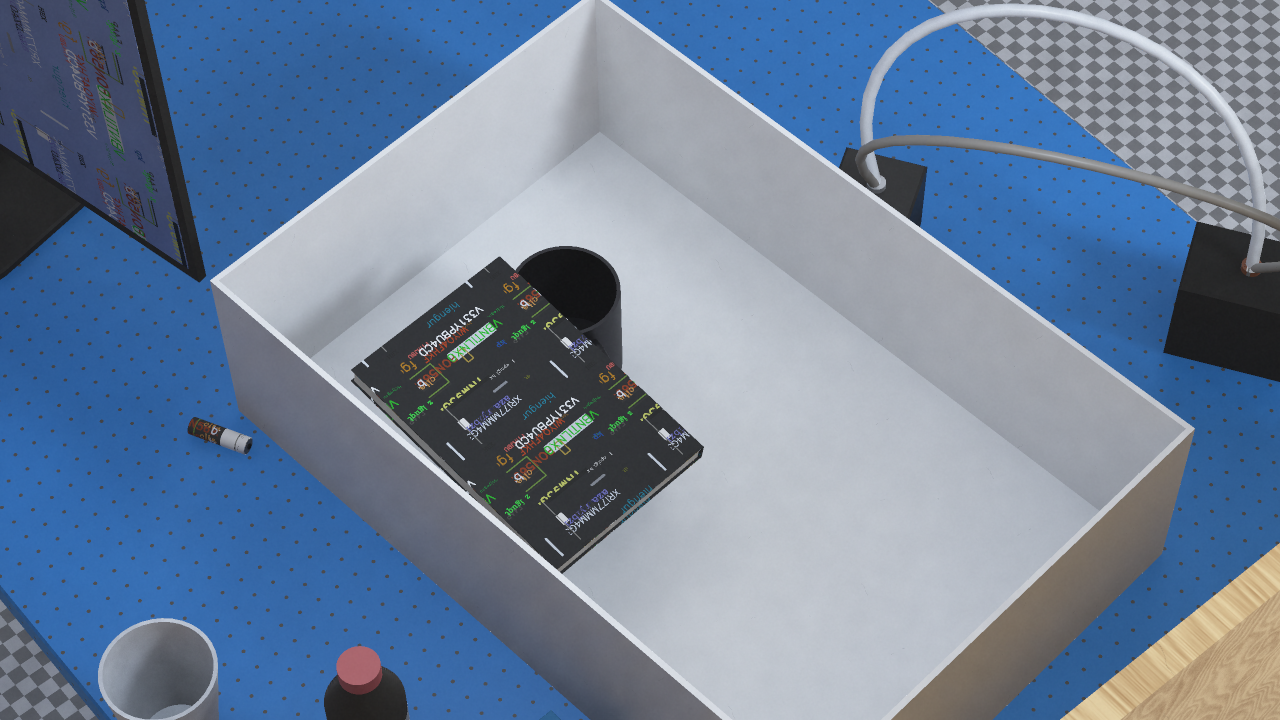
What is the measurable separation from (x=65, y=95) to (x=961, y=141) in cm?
66.7

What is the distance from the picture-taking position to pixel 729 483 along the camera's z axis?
2.196 m

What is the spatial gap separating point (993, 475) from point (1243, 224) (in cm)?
143.9

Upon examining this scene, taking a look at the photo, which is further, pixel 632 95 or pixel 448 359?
pixel 632 95

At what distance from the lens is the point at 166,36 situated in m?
2.470

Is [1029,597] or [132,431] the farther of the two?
[132,431]

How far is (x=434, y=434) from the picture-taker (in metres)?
2.086

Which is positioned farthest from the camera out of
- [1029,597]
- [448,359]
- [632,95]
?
[632,95]

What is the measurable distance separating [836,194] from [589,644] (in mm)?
417

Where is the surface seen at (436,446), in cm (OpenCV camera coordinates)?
(-14.8, 6.3, 208.1)

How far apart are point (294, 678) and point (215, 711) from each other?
95mm

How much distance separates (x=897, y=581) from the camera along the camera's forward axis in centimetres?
214.4

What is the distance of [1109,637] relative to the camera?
2118 mm

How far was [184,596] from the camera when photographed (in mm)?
2147

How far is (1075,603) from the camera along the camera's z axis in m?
2.060

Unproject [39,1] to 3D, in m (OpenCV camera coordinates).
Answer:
(-0.432, -0.258, 2.058)

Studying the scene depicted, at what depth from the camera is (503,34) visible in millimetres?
2467
